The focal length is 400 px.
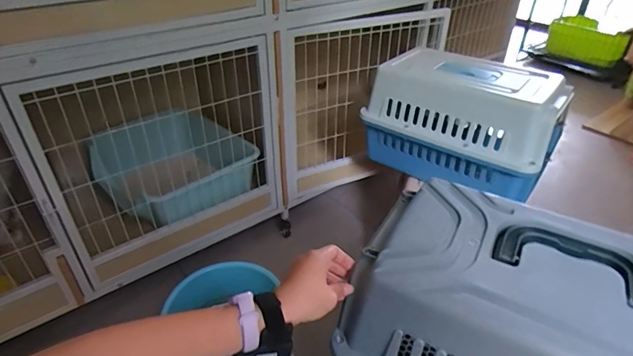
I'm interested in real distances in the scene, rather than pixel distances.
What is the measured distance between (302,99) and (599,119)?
167.9 centimetres

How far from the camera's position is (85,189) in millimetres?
868

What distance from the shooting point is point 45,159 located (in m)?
0.801

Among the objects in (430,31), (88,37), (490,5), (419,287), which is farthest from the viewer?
(490,5)

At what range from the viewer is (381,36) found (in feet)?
3.850

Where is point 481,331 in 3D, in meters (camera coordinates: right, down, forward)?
(0.176, 0.165, 0.437)

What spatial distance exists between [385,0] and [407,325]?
3.252ft

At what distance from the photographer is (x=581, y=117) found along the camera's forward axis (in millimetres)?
2099

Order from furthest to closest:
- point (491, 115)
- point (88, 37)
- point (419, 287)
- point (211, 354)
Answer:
1. point (491, 115)
2. point (88, 37)
3. point (419, 287)
4. point (211, 354)

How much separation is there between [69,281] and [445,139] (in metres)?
0.946

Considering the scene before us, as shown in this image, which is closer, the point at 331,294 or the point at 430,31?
the point at 331,294

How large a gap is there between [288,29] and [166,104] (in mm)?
358

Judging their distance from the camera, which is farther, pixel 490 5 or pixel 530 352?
pixel 490 5

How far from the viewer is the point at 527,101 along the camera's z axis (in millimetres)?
878

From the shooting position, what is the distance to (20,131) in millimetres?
747

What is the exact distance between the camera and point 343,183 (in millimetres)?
1407

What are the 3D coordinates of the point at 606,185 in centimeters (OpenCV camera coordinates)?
(120.6, 3.1, 169.4)

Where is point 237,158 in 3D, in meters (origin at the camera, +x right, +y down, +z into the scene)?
(-0.225, -0.056, 1.147)

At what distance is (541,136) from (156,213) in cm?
92.6

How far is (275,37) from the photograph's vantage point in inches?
39.65

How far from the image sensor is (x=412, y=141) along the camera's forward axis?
1052mm

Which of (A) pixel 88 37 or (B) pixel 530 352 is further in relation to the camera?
(A) pixel 88 37

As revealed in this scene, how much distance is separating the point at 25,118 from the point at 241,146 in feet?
1.652
